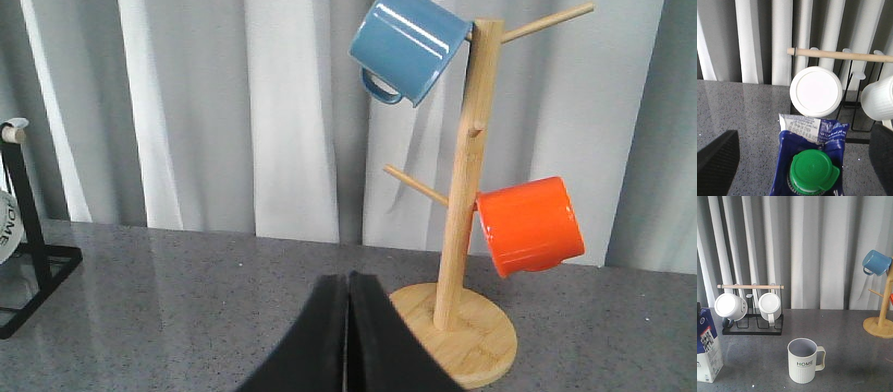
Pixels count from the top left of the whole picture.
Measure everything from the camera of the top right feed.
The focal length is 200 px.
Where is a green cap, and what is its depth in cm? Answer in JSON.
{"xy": [813, 169], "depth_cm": 14.4}
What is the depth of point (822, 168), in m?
0.14
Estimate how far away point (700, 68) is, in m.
0.58
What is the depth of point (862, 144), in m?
0.42
